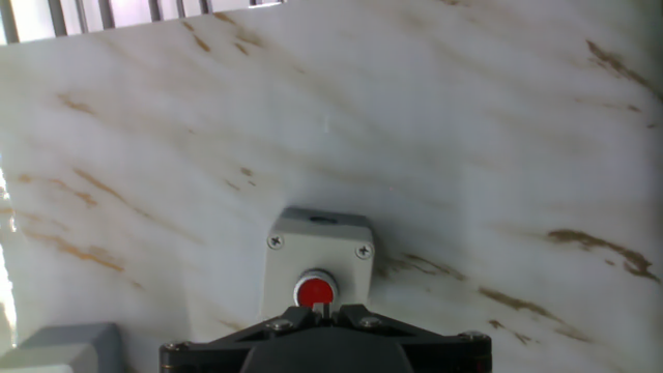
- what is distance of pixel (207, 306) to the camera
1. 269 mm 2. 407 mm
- 2
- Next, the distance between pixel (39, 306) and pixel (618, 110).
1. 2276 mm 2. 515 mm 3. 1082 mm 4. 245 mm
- 2
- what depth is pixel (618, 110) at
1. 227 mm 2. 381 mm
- 2
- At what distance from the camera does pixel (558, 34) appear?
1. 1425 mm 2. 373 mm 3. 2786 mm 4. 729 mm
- 2
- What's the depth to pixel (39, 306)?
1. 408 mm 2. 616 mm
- 1
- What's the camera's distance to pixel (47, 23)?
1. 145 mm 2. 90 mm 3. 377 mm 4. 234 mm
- 3
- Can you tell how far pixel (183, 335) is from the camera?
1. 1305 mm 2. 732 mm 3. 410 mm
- 3
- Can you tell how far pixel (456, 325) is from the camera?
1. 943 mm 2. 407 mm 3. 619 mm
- 2
